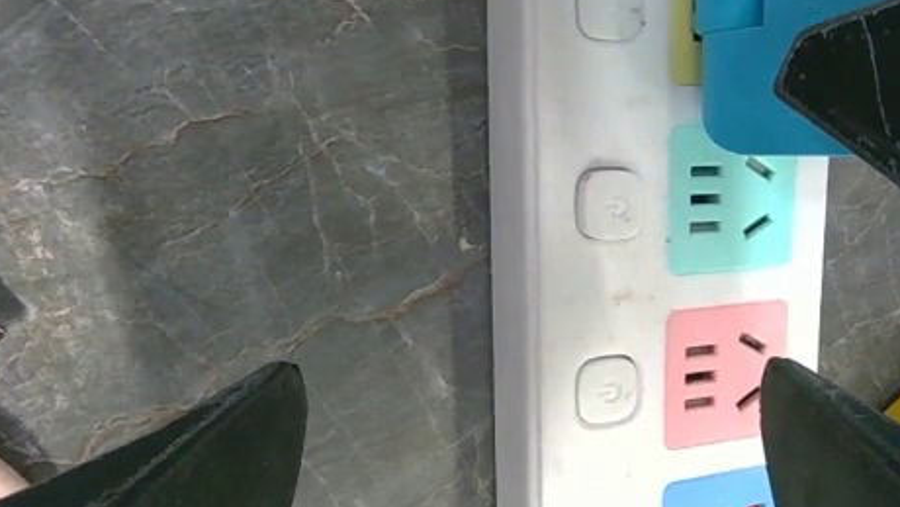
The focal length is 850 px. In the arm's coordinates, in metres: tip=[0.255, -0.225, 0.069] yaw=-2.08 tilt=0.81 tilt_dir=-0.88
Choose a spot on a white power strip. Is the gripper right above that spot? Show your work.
White power strip: at (632, 343)
Where the gripper would land: (443, 320)
Error right in the image ~ 0.037 m
Error up in the image ~ -0.002 m
Image right, in the arm's axes = (cos(yaw), sin(yaw)) = (cos(-2.08), sin(-2.08)) = (-0.487, -0.873)
Image up, in the arm's axes = (-sin(yaw), cos(yaw)) = (0.873, -0.487)
Move = error right * image right + error up * image up = 0.037 * (-0.487, -0.873) + (-0.002) * (0.873, -0.487) = (-0.020, -0.031) m
Target = tip + move = (0.255, -0.225) + (-0.020, -0.031) = (0.235, -0.256) m
Length of the move = sqrt((-0.020)**2 + (-0.031)**2) = 0.037 m
Lined up (within 0.02 m)? 0.037 >= 0.02, so no
